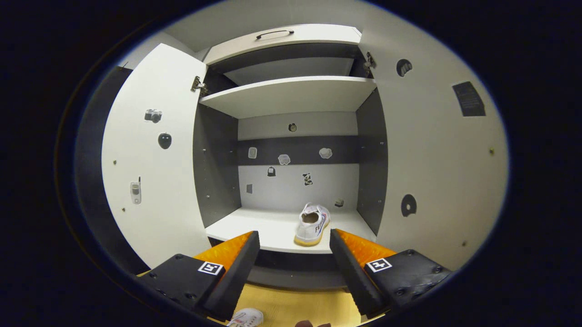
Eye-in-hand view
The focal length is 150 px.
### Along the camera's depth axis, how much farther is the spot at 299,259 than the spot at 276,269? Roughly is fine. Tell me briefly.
It's 0.06 m farther away.

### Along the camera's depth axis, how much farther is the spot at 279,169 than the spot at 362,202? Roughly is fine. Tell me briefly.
It's 0.12 m farther away.

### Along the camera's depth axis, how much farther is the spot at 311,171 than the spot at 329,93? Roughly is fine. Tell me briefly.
It's 0.21 m farther away.

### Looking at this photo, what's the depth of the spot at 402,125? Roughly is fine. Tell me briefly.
0.19 m from the camera.

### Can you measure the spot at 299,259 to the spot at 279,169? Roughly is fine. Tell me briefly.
0.42 m or so.

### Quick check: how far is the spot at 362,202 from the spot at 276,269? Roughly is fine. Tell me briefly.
It's about 0.41 m.

